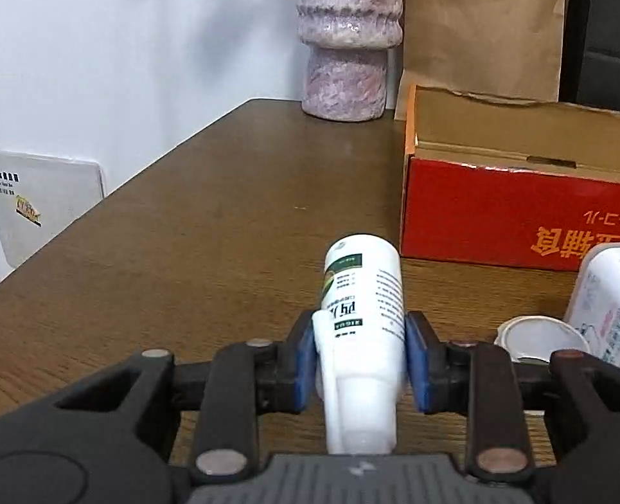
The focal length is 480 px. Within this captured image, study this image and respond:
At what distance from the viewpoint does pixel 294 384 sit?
0.10 m

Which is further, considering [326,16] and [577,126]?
[326,16]

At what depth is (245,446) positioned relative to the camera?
68 mm

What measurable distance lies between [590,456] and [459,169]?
0.762 feet

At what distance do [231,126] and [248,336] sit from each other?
37.1cm

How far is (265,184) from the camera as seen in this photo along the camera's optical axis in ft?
1.35

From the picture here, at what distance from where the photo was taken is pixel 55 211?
3.120ft

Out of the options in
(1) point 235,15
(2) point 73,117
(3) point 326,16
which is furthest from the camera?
(2) point 73,117

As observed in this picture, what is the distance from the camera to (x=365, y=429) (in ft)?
0.39

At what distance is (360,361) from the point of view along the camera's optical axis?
12.9cm

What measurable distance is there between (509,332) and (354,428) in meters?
0.12

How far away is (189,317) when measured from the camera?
26.4 cm

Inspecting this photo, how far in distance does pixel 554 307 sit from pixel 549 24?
0.41 m

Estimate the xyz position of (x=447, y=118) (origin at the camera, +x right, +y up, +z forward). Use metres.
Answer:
(0.142, 0.138, 0.473)

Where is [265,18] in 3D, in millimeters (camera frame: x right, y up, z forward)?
(-73, 340, 647)

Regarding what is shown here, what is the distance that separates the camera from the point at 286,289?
28.5cm

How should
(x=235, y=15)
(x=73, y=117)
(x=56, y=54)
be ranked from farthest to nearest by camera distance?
(x=73, y=117)
(x=56, y=54)
(x=235, y=15)

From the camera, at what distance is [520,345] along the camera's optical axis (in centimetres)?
21.4

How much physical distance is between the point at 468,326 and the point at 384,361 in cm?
13.9

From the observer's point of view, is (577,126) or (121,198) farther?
(577,126)

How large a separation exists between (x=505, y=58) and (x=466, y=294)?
378 mm

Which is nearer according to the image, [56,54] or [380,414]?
[380,414]

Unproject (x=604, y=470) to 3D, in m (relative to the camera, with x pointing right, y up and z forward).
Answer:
(0.039, -0.032, 0.052)
